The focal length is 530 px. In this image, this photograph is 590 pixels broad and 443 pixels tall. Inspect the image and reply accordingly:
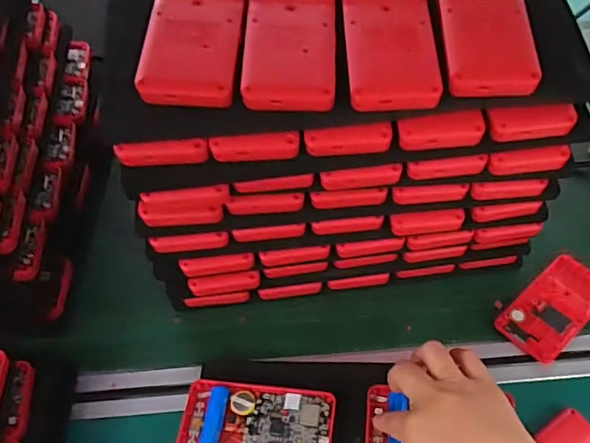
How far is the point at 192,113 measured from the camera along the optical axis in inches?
14.97

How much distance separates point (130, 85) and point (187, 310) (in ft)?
0.732

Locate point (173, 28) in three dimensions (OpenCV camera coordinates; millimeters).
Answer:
(-81, -130, 398)

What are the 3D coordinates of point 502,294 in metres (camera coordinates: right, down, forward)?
(0.204, 0.072, 0.499)

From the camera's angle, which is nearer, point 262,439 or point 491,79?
point 491,79

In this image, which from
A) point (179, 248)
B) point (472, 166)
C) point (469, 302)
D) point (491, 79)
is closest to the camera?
point (491, 79)

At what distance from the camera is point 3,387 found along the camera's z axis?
417 millimetres

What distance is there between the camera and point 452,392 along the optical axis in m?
0.335

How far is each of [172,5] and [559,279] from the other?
0.412m

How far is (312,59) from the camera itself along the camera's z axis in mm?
381

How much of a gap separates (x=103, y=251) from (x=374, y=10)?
367mm

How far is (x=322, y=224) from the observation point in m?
0.447

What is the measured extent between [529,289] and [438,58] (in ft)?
0.824

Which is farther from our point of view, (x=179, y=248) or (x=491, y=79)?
(x=179, y=248)

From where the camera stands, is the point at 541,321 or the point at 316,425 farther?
the point at 541,321

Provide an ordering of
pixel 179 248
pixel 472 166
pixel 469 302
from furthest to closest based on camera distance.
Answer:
pixel 469 302 > pixel 179 248 > pixel 472 166

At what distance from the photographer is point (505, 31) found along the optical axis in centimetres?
37.9

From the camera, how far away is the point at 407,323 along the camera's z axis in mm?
492

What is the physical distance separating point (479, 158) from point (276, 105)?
0.156m

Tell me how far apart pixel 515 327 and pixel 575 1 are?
0.543 meters

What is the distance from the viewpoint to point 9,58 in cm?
54.7

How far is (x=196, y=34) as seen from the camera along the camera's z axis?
0.394 meters

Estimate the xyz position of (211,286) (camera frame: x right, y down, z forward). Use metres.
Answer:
(-0.072, 0.060, 0.484)
